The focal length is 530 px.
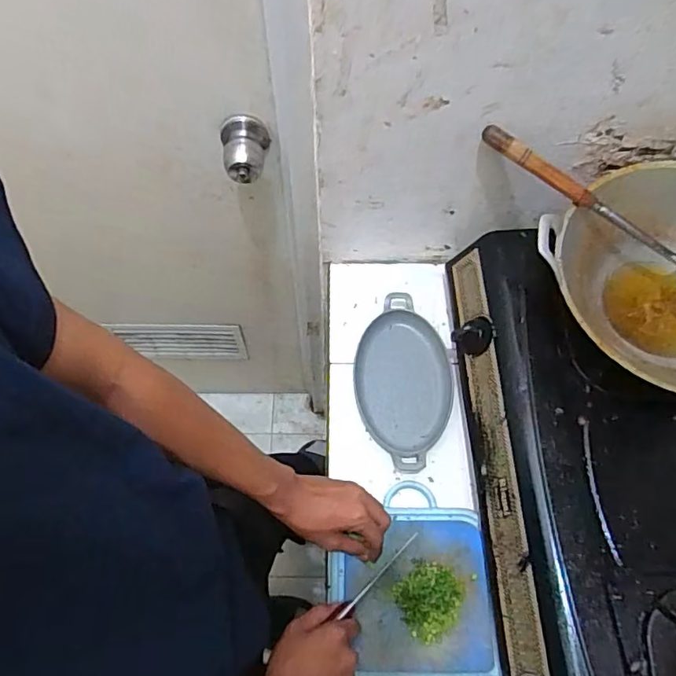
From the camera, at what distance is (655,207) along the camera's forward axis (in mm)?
641

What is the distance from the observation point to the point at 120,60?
2.115 ft

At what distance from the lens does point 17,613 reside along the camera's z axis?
0.837 feet

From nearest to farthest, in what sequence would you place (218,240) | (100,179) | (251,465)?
(251,465) → (100,179) → (218,240)

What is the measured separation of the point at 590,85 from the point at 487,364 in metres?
0.323

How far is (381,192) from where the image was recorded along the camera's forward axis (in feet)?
2.313

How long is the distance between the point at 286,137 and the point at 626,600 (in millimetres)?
680

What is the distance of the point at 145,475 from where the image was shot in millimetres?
358

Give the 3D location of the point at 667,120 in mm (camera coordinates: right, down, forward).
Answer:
(368, -241, 605)

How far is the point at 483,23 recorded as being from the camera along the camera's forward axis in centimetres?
50.9

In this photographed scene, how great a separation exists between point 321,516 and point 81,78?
0.594 meters

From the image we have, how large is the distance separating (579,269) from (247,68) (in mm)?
459

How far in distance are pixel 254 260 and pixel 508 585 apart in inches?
26.95

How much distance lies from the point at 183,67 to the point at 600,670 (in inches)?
31.33

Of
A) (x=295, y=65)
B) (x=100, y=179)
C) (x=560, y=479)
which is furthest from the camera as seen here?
(x=100, y=179)

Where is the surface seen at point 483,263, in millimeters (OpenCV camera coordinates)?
(200, -101, 732)

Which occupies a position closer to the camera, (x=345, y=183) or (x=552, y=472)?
(x=552, y=472)

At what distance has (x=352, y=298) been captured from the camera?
0.813 meters

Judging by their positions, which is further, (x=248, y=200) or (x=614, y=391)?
(x=248, y=200)

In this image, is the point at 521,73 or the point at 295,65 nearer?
the point at 521,73

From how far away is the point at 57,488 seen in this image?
0.272 m

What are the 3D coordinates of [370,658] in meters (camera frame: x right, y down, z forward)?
(0.036, 0.358, 0.571)

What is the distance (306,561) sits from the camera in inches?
52.58
